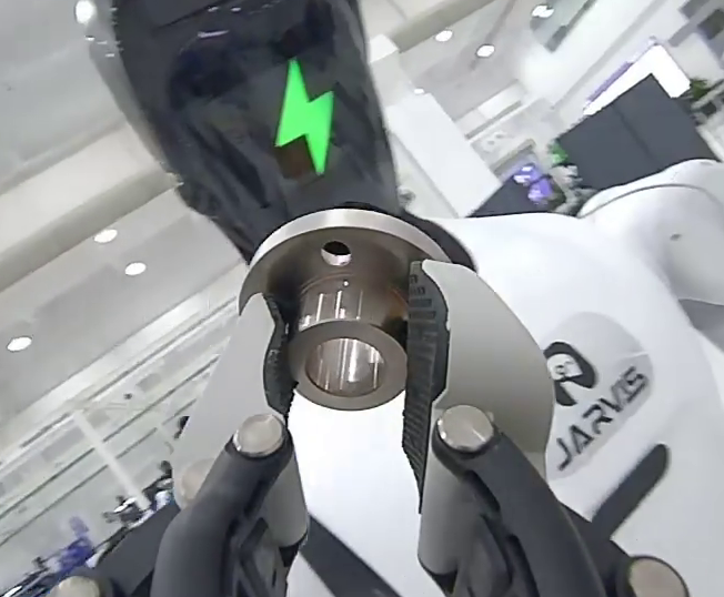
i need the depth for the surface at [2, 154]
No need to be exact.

around 4.5 metres

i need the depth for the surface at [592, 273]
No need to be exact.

around 0.3 metres

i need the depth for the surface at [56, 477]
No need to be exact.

around 6.1 metres

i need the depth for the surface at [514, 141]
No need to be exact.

around 6.7 metres

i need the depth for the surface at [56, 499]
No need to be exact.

around 6.0 metres

